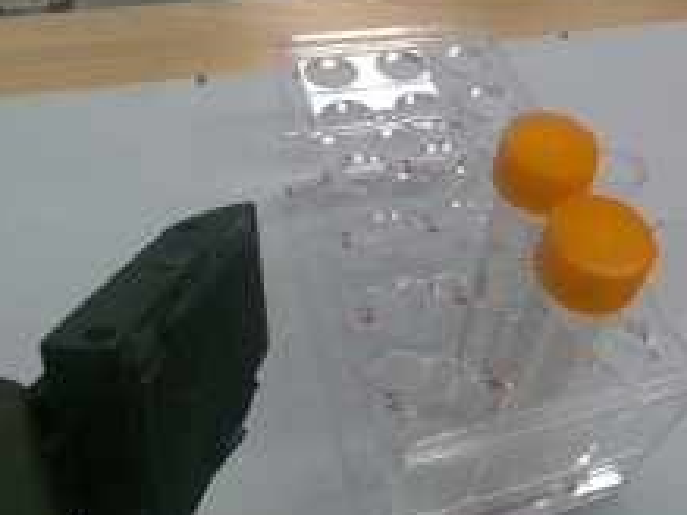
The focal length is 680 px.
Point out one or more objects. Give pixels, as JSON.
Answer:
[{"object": "clear plastic rack", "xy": [418, 233]}]

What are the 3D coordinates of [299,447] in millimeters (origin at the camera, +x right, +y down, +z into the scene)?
(-13, 59, 221)

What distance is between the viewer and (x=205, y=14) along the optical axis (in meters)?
0.411

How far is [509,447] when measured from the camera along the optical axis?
0.151m

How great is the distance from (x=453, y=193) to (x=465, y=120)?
33 mm

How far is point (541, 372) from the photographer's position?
5.81 inches

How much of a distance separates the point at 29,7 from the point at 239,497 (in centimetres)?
165.9

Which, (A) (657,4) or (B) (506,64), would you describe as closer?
(B) (506,64)

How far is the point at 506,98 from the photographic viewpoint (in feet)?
0.728

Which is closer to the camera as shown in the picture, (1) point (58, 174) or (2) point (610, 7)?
(1) point (58, 174)

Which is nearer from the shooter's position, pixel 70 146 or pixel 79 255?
pixel 79 255

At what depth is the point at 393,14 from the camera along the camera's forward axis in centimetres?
41.8

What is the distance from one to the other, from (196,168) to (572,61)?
8.10 inches

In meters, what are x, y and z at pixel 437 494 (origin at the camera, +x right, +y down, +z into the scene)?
(0.023, 0.057, 0.165)

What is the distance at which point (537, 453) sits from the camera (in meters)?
0.161

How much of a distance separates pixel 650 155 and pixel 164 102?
0.757ft

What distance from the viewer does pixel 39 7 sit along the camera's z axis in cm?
160.7

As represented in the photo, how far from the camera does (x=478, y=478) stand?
0.165 meters
